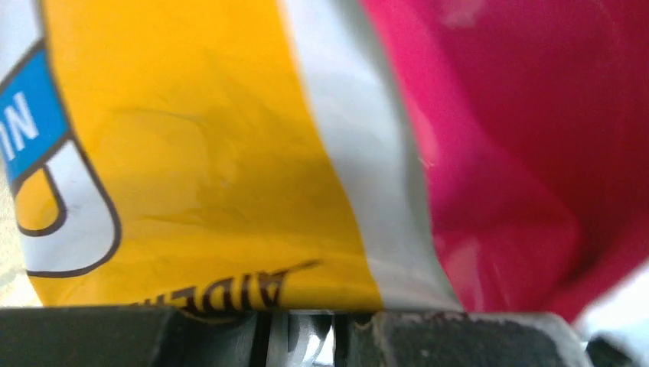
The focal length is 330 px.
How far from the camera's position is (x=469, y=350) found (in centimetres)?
3.1

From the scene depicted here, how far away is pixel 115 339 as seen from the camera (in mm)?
31

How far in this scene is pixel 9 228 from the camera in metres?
0.15

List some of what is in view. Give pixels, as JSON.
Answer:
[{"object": "bag", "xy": [191, 153]}]

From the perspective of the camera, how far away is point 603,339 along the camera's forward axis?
0.440ft

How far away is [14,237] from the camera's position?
0.493ft

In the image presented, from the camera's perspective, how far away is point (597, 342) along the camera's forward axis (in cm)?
13.4

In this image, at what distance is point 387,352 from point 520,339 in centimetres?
1.3

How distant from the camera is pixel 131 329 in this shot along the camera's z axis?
3.1 cm

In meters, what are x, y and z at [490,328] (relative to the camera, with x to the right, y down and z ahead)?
(0.016, 0.014, 0.032)

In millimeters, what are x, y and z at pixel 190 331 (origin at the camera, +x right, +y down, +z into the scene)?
(-13, 14, 31)

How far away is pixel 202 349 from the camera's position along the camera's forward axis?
35 millimetres
